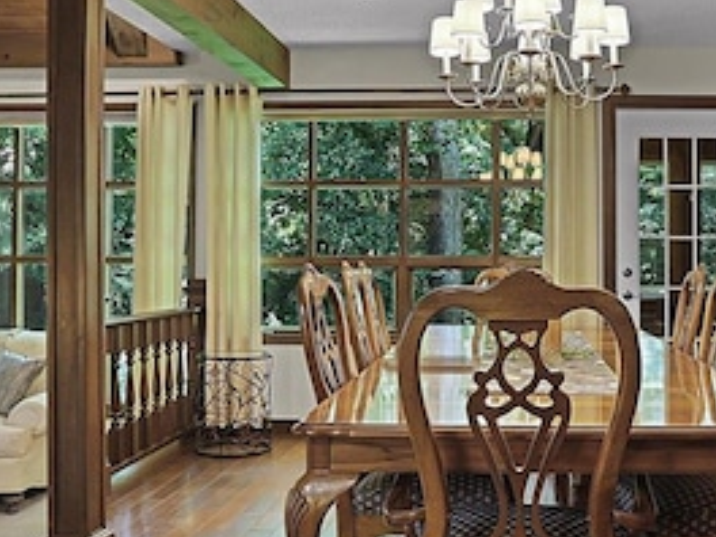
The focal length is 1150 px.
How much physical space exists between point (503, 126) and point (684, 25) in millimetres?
1483

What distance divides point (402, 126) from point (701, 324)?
3.66m

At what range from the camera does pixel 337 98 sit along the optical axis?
729 cm

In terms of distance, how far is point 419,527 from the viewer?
2.45 m

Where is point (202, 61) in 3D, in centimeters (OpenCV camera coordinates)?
(-96, -131, 741)

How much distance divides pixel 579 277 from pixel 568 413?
193 inches

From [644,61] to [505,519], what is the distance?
533cm

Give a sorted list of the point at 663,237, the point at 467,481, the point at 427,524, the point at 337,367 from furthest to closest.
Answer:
the point at 663,237 → the point at 337,367 → the point at 467,481 → the point at 427,524

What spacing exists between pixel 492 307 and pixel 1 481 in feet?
13.4

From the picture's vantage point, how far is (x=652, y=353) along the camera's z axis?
396cm

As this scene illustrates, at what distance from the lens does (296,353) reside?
24.2ft

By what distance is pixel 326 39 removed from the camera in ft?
22.9

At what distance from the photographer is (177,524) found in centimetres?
487

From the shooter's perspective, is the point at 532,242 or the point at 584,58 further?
the point at 532,242

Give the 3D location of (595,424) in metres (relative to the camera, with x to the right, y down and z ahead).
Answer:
(0.48, 0.31, 2.27)

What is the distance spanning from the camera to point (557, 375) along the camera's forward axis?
7.02 feet

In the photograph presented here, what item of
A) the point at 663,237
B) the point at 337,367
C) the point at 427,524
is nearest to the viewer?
the point at 427,524

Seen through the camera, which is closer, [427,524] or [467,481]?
[427,524]

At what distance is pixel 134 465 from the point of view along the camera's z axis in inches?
246

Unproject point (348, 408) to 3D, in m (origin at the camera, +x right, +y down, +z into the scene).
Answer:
(-0.02, 0.31, 2.58)

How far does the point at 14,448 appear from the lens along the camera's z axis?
18.4ft

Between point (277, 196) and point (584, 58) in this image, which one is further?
point (277, 196)

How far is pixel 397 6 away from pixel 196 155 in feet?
6.36
